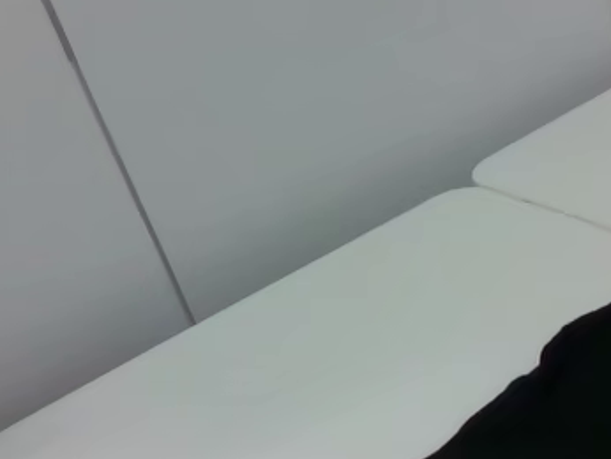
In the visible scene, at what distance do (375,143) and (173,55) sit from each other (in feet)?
0.549

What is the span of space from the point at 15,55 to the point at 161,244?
6.47 inches

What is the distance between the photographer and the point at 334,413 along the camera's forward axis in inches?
21.46

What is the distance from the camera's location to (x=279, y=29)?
728 mm

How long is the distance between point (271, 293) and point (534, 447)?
271 mm

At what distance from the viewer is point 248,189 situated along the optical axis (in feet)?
2.477

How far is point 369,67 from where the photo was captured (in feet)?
2.503

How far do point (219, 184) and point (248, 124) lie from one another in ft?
0.152

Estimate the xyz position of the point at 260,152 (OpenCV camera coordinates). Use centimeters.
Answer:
(-3.2, -5.4, 75.0)

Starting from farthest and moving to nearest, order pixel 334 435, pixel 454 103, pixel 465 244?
pixel 454 103
pixel 465 244
pixel 334 435

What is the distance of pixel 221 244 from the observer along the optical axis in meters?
0.759

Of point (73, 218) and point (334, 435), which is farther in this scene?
point (73, 218)

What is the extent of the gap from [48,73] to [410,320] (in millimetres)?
279

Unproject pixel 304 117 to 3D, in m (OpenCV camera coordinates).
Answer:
(-0.001, -0.079, 0.755)

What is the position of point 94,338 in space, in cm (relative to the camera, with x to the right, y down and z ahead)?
(-14.7, 7.6, 74.3)

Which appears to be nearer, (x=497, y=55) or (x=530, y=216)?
(x=530, y=216)

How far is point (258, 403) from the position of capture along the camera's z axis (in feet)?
1.906

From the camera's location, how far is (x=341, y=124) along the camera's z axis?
2.519ft

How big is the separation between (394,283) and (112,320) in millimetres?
214

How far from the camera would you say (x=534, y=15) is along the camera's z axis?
80.0 cm

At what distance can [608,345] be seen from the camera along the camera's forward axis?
0.507 metres

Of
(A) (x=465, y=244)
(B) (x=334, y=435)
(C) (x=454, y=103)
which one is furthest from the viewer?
(C) (x=454, y=103)
